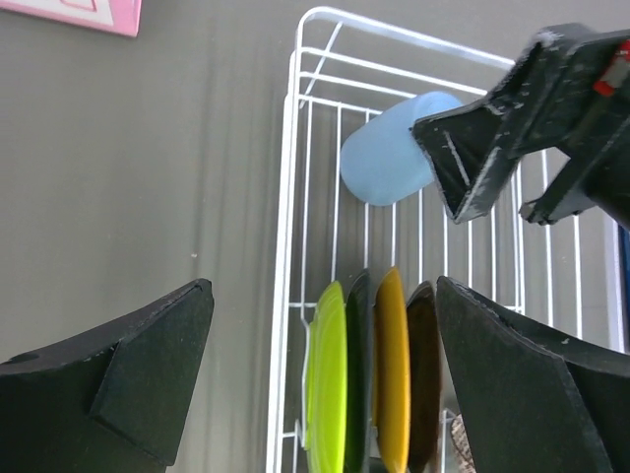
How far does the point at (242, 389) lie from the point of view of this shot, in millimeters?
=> 334
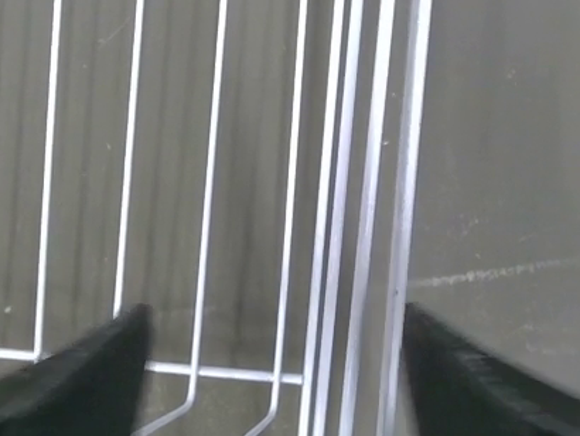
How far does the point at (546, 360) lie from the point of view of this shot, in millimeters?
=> 211
